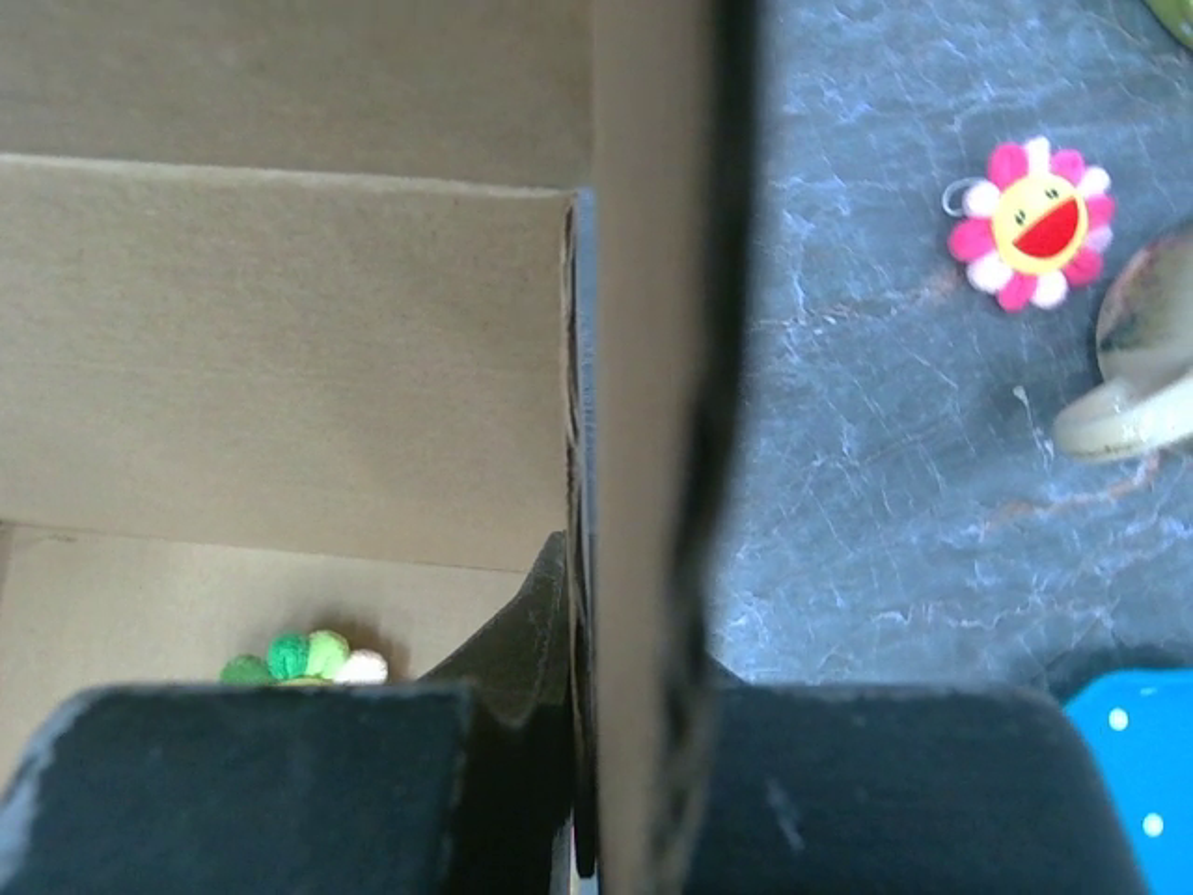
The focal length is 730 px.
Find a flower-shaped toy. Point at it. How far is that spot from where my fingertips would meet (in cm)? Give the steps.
Where the fingertips would meet: at (583, 551), depth ~ 14.9 cm
Flower-shaped toy: at (1029, 241), depth ~ 29.2 cm
Ahead = object depth - fingertip depth = 29.2 - 14.9 = 14.3 cm
Right of the fingertips ~ 17.8 cm
Down from the fingertips ~ -10.5 cm
Total distance = sqrt(ahead**2 + right**2 + down**2) = sqrt(14.3**2 + 17.8**2 + (-10.5)**2) = 25.1 cm
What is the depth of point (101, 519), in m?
0.283
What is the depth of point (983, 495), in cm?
30.0
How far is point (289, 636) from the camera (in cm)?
27.4
